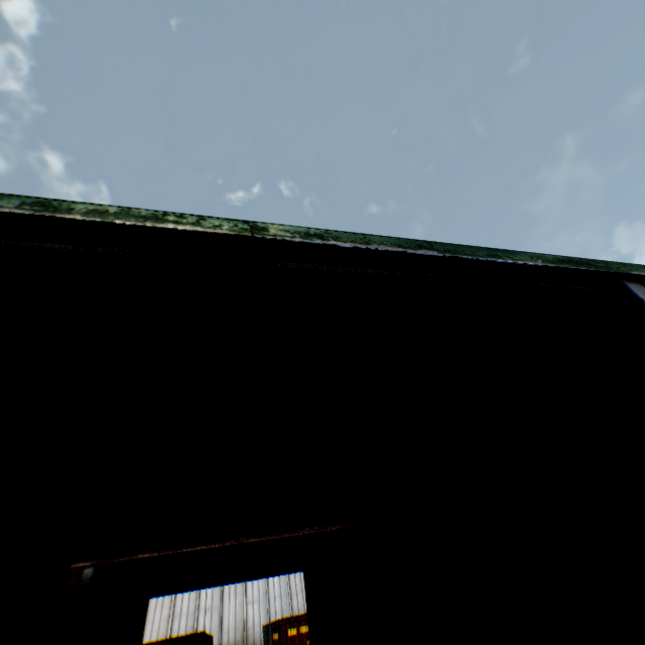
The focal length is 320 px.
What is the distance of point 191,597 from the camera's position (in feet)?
67.1

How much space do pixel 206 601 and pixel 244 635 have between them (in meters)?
3.09

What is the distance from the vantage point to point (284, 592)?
2148cm

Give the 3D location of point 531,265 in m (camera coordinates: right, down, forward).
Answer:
(0.65, -0.18, 1.01)

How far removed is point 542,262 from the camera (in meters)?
1.01

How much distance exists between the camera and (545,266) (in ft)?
3.29

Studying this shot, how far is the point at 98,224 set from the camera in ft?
2.28

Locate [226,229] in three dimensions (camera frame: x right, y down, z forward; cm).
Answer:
(-23, -22, 76)

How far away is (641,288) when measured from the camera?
1099mm

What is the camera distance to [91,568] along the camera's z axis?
2.88 m

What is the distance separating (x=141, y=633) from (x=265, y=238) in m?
6.84

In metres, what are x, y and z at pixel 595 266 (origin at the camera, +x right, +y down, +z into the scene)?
(0.91, -0.19, 1.08)

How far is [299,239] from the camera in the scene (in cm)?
80

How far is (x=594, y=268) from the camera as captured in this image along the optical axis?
1062 mm
